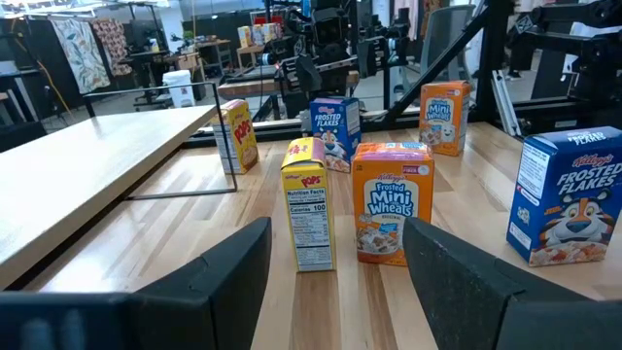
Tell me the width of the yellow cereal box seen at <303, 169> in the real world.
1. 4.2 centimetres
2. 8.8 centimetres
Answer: 1.
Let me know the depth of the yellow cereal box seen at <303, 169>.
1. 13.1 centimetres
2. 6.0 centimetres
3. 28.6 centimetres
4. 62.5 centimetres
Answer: 3.
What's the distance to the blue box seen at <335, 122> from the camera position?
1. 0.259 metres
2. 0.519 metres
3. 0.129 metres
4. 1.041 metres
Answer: 2.
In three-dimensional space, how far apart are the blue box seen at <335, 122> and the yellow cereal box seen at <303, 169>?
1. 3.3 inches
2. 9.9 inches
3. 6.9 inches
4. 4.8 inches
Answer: 2.
